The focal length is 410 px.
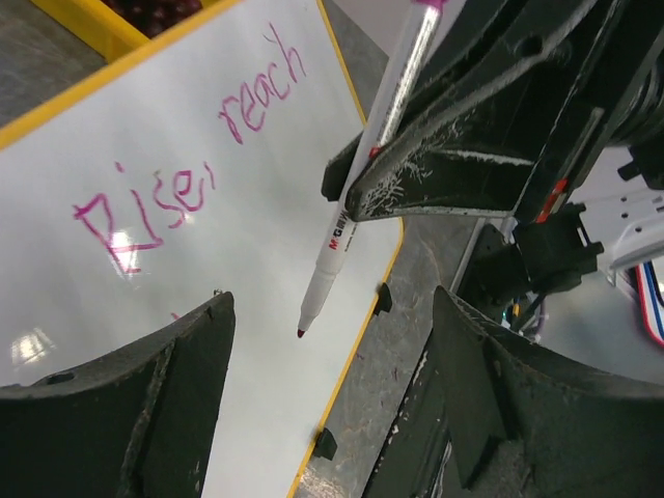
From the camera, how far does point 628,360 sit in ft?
2.157

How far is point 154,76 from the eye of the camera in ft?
0.652

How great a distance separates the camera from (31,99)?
0.337 metres

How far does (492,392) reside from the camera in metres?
0.089

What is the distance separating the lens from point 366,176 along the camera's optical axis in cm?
12.9

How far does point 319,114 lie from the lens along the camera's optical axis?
0.317 meters

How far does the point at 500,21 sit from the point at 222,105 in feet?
0.516

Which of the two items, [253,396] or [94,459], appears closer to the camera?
[94,459]

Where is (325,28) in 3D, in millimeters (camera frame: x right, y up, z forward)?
(-11, 179, 326)

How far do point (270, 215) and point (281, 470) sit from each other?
176 millimetres

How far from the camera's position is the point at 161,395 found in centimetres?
8.8

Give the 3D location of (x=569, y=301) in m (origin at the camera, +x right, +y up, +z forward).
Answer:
(0.365, -0.081, 0.638)

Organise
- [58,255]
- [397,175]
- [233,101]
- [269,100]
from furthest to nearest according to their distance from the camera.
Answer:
[269,100]
[233,101]
[58,255]
[397,175]

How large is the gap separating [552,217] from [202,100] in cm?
37.1

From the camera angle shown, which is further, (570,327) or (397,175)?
(570,327)

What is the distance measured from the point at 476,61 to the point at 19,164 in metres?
0.170

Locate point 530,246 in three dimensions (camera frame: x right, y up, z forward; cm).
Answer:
(21.2, 0.4, 44.7)

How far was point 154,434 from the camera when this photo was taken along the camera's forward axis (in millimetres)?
83

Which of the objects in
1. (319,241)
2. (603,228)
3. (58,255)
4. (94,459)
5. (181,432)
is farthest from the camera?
(603,228)

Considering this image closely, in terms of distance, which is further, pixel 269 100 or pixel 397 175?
pixel 269 100

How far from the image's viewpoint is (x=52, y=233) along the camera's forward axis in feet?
0.509

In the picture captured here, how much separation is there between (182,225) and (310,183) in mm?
121

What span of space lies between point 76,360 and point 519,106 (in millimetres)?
200
